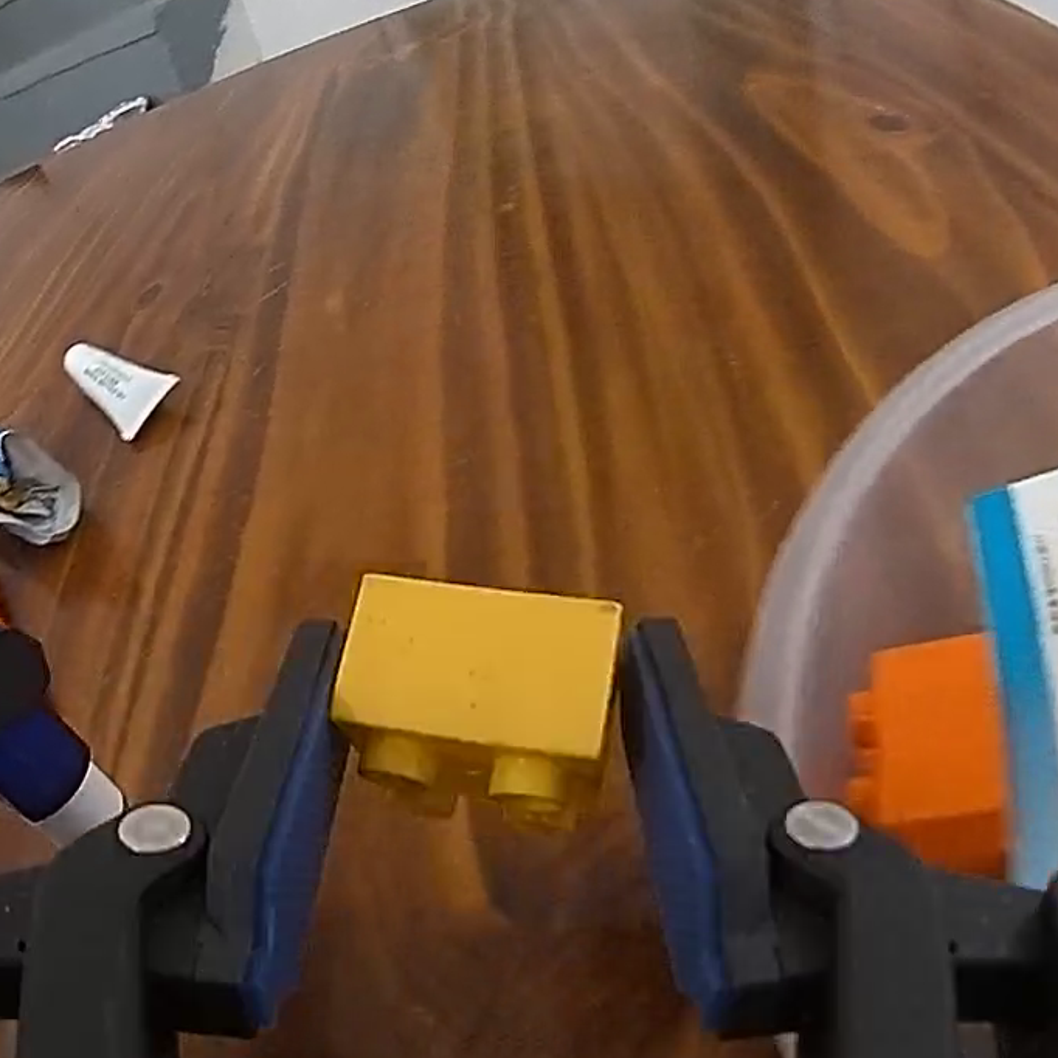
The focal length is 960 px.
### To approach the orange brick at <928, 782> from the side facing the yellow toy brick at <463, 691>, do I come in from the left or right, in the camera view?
left

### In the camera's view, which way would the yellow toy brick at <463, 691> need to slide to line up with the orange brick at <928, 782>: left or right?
right

